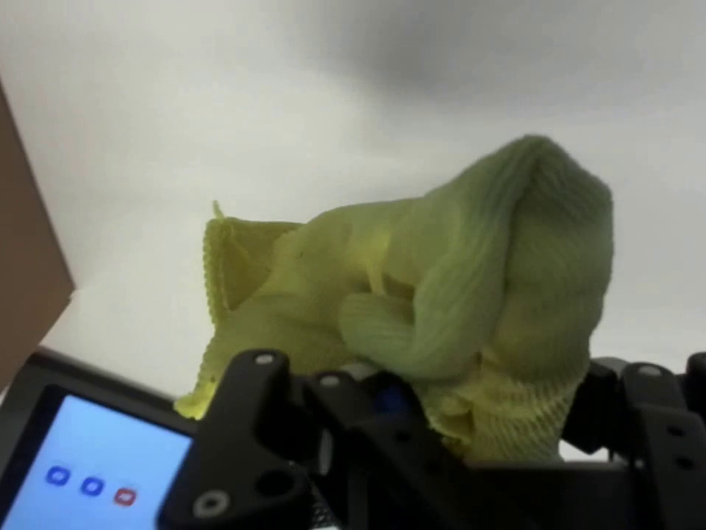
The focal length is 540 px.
Which is the more faraway one, the point at (x=621, y=154) or the point at (x=145, y=417)? Answer in JSON.
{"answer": "point at (x=145, y=417)"}

I need to know which of the point at (x=31, y=248) and the point at (x=317, y=324) is farther from the camera. Answer in JSON.
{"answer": "point at (x=31, y=248)"}

From this vantage point, how far off is the point at (x=301, y=321) (centimeters)? Answer in JSON.
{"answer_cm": 16.1}

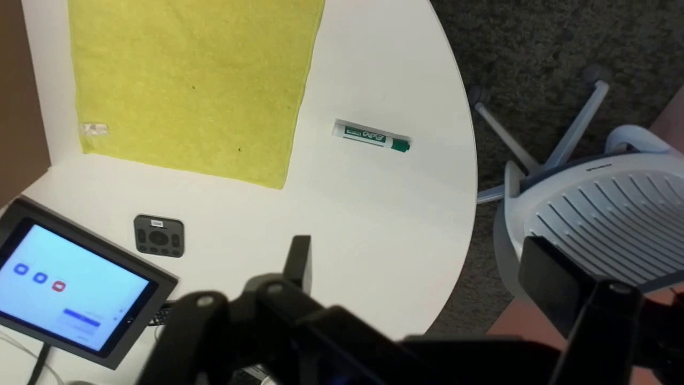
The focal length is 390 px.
Which is the more faraway one, the lit tablet @ (x=86, y=277) or the towel @ (x=186, y=91)? Answer in JSON.
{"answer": "lit tablet"}

I need to know which of the point at (x=74, y=270) and the pale tag @ (x=95, y=129) is farther from the camera. Answer in JSON.
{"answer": "point at (x=74, y=270)"}

From this vantage point, how far off is the marker @ (x=371, y=137) (centimeters)? Answer in JSON.
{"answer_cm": 58.4}

